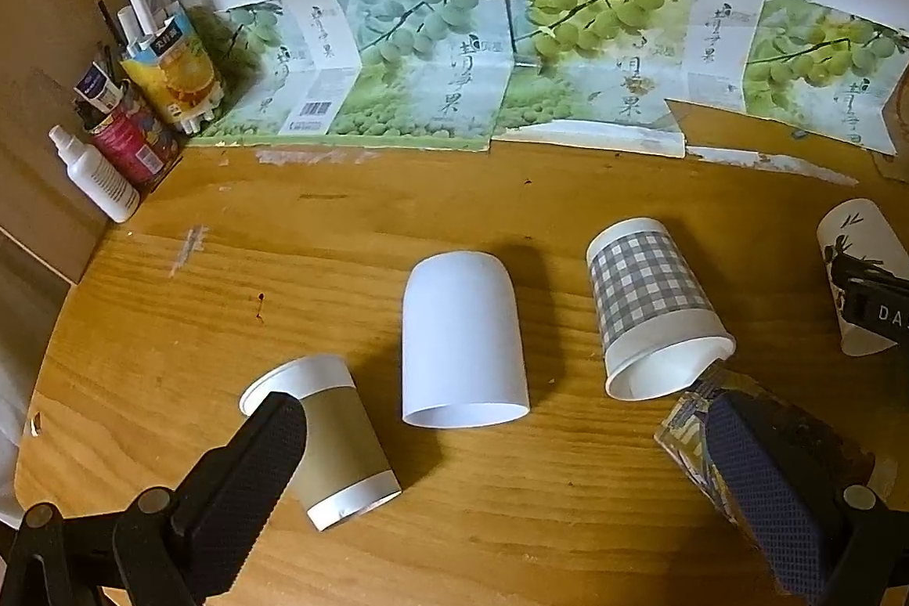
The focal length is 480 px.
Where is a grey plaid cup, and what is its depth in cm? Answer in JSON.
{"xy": [641, 276], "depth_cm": 23.8}
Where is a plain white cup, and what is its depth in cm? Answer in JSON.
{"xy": [463, 344], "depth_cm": 23.7}
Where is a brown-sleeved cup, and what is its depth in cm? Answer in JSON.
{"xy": [341, 478], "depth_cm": 21.0}
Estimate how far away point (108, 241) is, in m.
0.39
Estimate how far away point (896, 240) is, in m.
0.23
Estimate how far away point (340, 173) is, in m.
0.38
